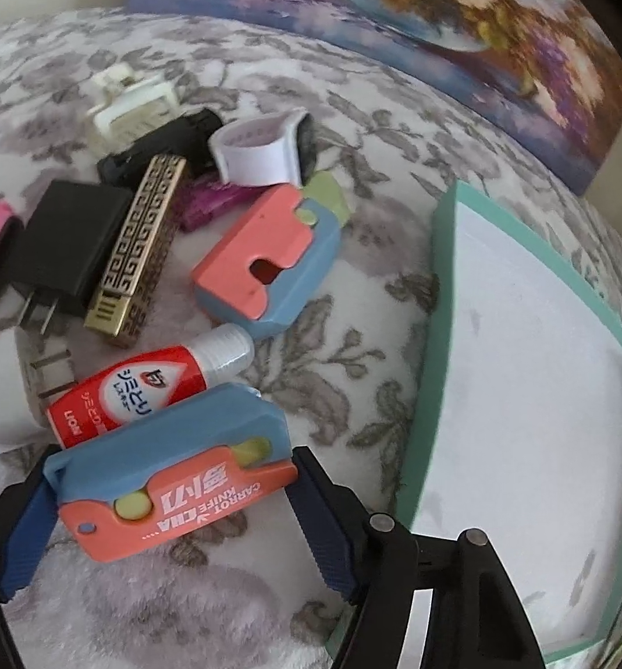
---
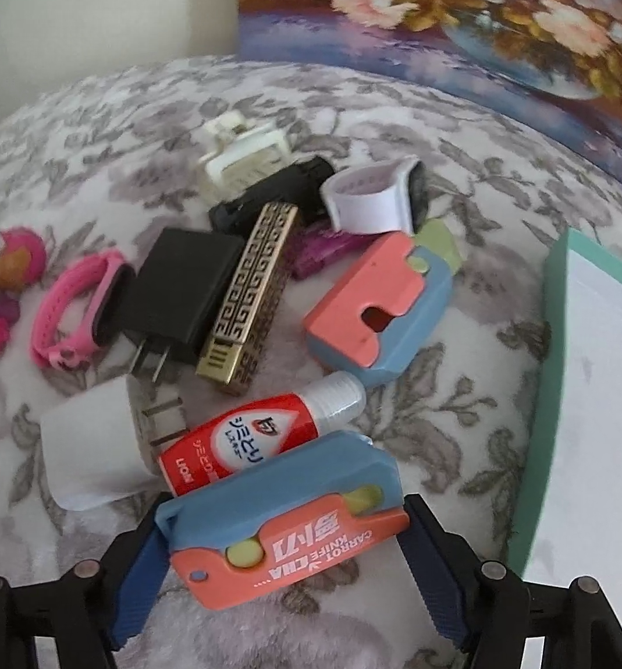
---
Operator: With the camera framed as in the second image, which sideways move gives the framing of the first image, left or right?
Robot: Right
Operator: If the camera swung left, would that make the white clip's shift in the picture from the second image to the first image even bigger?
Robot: No
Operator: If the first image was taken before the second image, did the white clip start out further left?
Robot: Yes
